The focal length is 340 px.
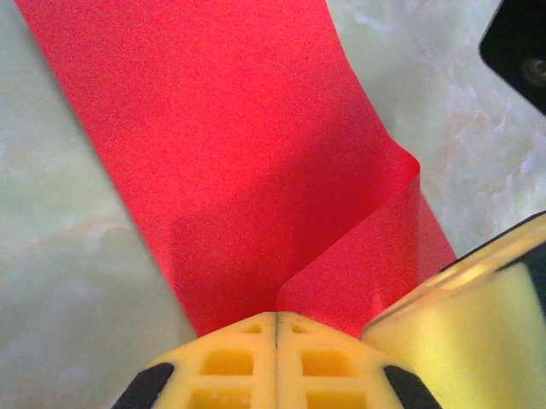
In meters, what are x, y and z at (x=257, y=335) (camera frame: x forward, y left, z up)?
(0.076, 0.004, -0.030)

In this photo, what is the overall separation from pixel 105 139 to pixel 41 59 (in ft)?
0.087

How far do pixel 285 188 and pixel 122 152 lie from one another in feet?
0.161

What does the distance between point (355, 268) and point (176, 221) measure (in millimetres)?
60

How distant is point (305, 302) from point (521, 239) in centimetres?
5.8

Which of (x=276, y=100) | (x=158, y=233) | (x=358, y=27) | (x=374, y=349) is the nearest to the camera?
(x=374, y=349)

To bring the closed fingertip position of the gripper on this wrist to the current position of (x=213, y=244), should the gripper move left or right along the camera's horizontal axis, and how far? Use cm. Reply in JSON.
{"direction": "left", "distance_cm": 1.8}

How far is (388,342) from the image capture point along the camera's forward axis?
2.78 inches

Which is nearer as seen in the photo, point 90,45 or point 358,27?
point 90,45

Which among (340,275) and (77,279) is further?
(340,275)

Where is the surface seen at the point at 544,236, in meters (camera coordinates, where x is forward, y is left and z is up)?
(0.064, -0.053, -0.006)

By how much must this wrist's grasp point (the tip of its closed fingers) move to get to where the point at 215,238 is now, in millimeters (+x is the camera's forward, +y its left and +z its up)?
(1, 18, 20)

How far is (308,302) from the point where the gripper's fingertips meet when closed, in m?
0.012

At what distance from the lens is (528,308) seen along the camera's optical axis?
2.08 inches

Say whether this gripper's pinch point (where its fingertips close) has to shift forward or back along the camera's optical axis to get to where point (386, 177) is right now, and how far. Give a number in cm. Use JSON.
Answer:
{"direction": "forward", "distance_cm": 3.2}

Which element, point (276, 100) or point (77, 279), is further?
point (276, 100)

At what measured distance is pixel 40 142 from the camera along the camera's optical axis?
84mm

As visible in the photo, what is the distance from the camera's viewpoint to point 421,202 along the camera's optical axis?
13.2 cm

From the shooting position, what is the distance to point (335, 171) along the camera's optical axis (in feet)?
0.387

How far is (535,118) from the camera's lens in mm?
180

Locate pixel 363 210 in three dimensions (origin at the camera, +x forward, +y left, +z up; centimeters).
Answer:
(11.9, -3.2, -0.2)

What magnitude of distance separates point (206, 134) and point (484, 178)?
12.7 cm

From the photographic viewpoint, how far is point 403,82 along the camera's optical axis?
5.63 inches

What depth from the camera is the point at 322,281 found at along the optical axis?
10.6cm

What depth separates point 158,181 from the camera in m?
0.093

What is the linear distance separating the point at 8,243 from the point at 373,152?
11.5cm

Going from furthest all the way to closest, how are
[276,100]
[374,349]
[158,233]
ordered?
[276,100]
[158,233]
[374,349]
